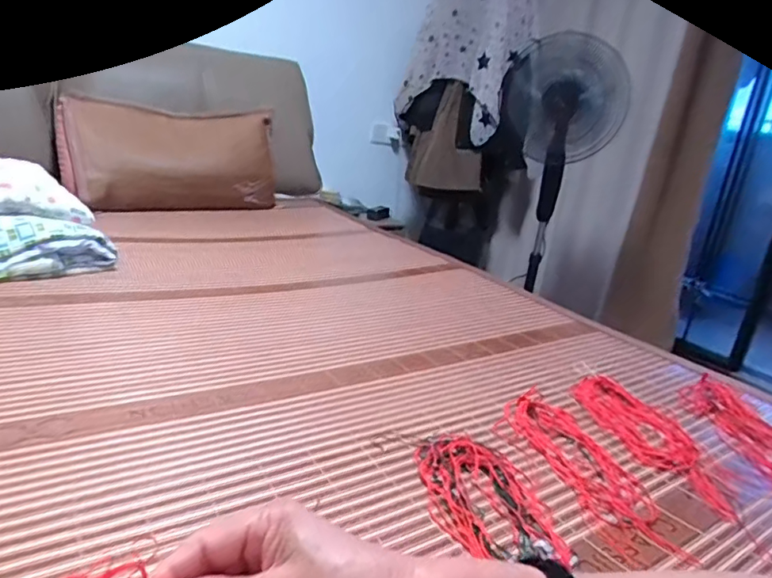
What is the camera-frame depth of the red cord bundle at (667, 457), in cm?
72.2
